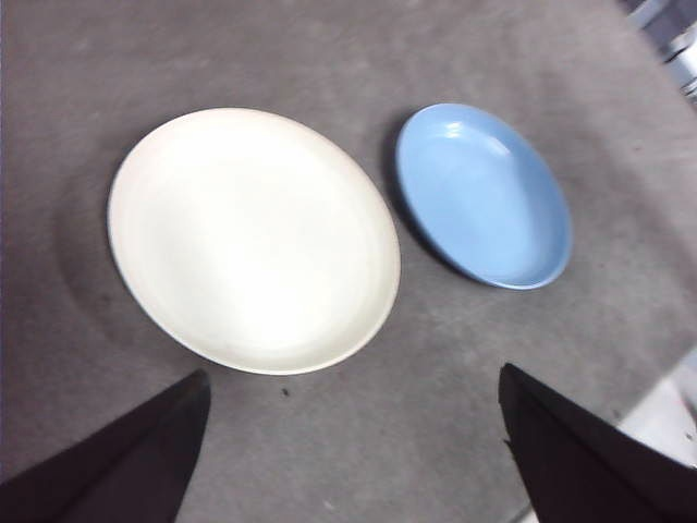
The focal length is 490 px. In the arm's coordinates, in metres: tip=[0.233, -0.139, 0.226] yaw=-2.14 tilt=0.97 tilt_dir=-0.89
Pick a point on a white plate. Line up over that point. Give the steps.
White plate: at (253, 236)
Spot straight below the gripper: (211, 485)
Error right in the image ≈ 0.004 m
Error up in the image ≈ 0.166 m
Image right, in the arm's axes = (cos(yaw), sin(yaw)) = (cos(-2.14), sin(-2.14)) = (-0.539, -0.842)
Image up, in the arm's axes = (-sin(yaw), cos(yaw)) = (0.842, -0.539)
Move = error right × image right + error up × image up = 0.004 × (-0.539, -0.842) + 0.166 × (0.842, -0.539) = (0.138, -0.093) m
New position = tip + move = (0.233, -0.139) + (0.138, -0.093) = (0.371, -0.232) m
Length of the move = √(0.138² + (-0.093)²) = 0.166 m
Lined up before moving (within 0.02 m)? 0.166 ≥ 0.02, so no
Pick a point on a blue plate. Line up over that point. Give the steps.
Blue plate: at (482, 195)
Spot straight below the gripper: (211, 485)
Error right in the image ≈ 0.229 m
Error up in the image ≈ 0.278 m
Image right, in the arm's axes = (cos(yaw), sin(yaw)) = (cos(-2.14), sin(-2.14)) = (-0.539, -0.842)
Image up, in the arm's axes = (-sin(yaw), cos(yaw)) = (0.842, -0.539)
Move = error right × image right + error up × image up = 0.229 × (-0.539, -0.842) + 0.278 × (0.842, -0.539) = (0.111, -0.343) m
New position = tip + move = (0.233, -0.139) + (0.111, -0.343) = (0.344, -0.482) m
Length of the move = √(0.111² + (-0.343)²) = 0.361 m
Lined up before moving (within 0.02 m)? 0.361 ≥ 0.02, so no
